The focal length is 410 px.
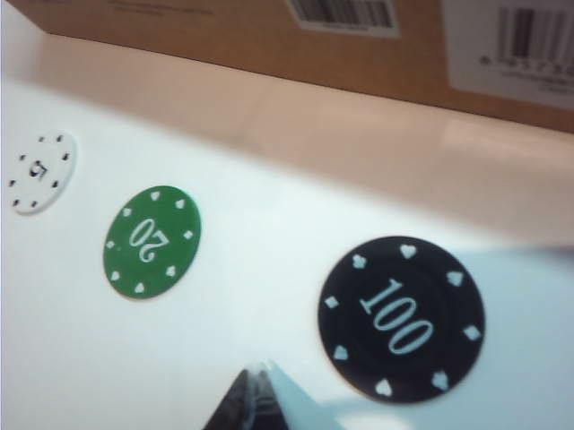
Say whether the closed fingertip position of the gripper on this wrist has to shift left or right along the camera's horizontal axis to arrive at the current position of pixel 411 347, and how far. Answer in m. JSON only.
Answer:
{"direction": "right", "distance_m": 0.036}

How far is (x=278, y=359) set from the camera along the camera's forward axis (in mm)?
108

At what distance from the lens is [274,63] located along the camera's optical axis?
0.130 m

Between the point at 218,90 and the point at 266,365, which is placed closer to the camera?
the point at 266,365

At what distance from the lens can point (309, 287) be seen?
11.0cm

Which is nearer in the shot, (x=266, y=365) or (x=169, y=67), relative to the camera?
(x=266, y=365)

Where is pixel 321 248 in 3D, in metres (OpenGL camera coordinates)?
(0.008, -0.010, -0.112)

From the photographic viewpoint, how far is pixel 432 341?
93 mm

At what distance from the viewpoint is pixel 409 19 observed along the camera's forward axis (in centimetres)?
8.5

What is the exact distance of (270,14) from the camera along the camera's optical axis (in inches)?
4.21

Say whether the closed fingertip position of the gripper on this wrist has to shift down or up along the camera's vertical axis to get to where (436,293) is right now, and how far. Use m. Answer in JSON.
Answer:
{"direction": "up", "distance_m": 0.018}

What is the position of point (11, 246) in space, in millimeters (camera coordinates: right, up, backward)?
(-116, -14, -169)

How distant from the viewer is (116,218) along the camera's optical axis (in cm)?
14.6

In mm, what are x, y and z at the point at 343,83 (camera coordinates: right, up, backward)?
(15, 39, -122)

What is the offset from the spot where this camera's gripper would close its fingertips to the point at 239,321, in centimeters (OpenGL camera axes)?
(-0.6, 0.7, -2.0)

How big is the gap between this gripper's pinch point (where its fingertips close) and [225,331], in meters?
0.023

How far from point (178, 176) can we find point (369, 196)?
0.069 meters

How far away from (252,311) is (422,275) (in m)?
0.047

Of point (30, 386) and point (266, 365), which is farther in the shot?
point (30, 386)

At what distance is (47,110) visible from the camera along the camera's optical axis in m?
0.188

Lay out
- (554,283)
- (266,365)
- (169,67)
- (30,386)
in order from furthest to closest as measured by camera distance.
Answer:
(169,67) > (30,386) > (266,365) > (554,283)

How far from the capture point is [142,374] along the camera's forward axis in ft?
0.405

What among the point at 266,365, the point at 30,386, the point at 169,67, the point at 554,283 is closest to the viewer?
the point at 554,283

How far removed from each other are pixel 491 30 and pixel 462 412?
0.078 metres

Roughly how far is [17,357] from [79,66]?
12.7cm

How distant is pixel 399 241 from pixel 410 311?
17 mm

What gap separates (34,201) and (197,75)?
0.282 ft
